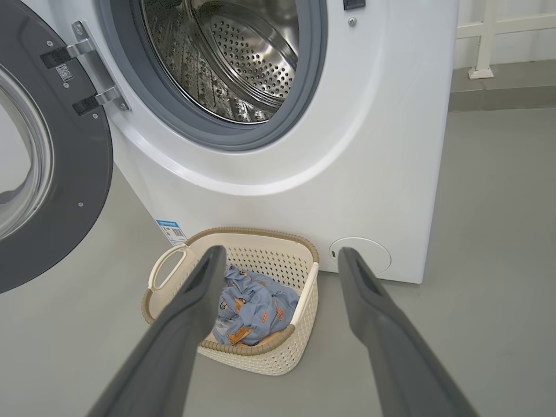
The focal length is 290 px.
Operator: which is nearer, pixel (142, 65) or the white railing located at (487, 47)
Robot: Pixel (142, 65) is nearer.
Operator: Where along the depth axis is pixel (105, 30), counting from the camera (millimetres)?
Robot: 383 millimetres from the camera.
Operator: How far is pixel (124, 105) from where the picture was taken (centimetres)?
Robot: 46.5 centimetres or so.
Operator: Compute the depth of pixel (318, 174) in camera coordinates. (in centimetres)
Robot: Roughly 40.5 centimetres.
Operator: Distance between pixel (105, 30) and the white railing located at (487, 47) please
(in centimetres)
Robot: Just about 103.9 centimetres.
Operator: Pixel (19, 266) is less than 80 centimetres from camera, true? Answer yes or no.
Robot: Yes.
